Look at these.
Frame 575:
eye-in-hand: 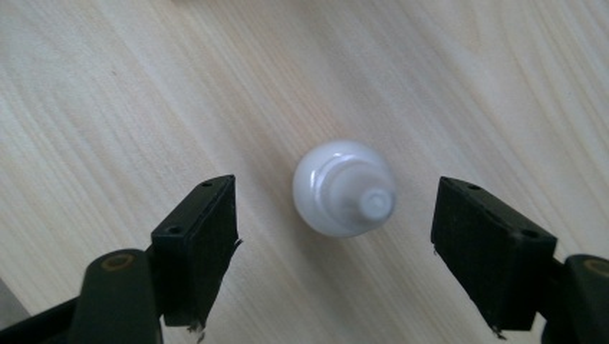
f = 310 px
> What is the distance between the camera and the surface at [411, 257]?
around 15.0 cm
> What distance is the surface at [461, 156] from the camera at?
around 14.9 cm
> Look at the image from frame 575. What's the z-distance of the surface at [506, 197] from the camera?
around 15.2 cm
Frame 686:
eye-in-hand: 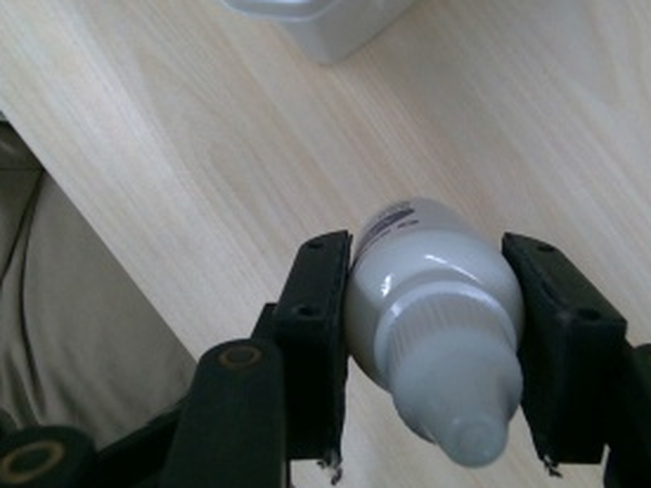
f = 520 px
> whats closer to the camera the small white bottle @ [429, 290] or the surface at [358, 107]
the small white bottle @ [429, 290]
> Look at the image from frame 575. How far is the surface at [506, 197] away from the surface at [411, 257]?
around 5.5 cm
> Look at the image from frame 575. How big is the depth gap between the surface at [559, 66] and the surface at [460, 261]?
around 6.3 cm
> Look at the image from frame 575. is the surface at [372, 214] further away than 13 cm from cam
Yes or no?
no
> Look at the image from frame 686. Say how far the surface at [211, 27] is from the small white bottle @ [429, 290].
around 20.3 cm
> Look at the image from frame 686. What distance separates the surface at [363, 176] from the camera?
around 24.4 cm
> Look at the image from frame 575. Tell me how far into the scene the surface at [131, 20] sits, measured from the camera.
around 13.6 cm
